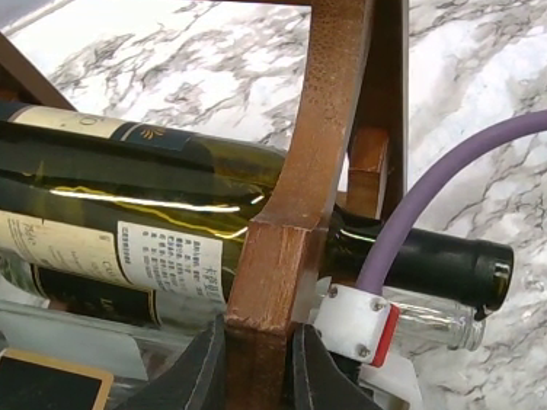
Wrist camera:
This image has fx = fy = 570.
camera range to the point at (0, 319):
0.25 m
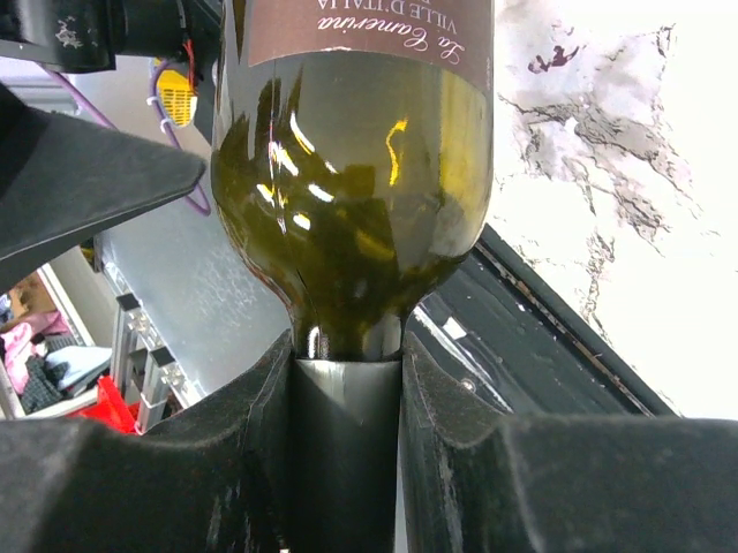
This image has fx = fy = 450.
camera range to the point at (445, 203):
0.10 m
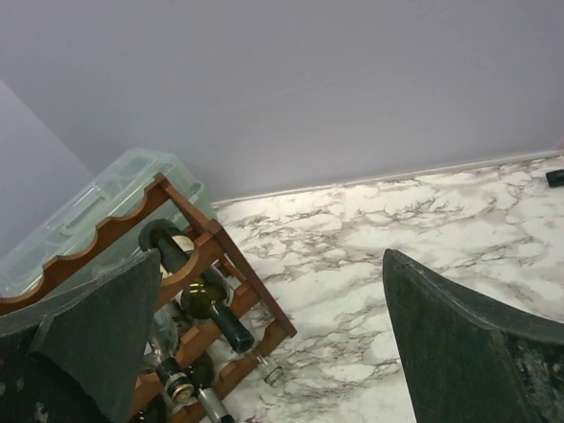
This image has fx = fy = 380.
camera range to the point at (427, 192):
0.74 m
